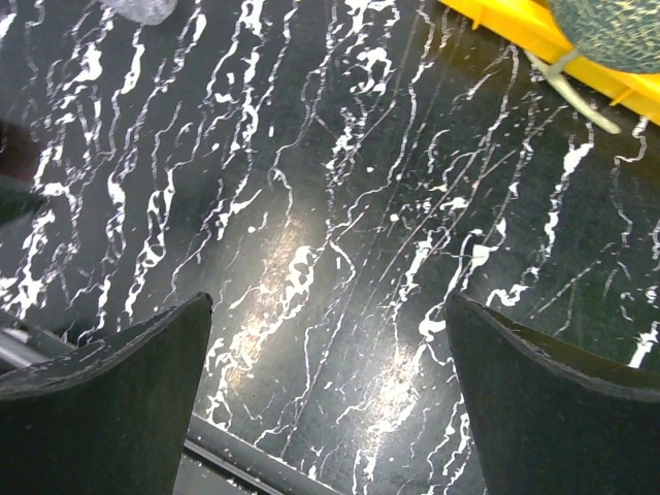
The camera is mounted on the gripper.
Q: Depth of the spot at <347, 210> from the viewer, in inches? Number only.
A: 15
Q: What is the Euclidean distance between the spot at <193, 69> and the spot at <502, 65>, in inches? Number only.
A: 11
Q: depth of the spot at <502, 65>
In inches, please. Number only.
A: 13
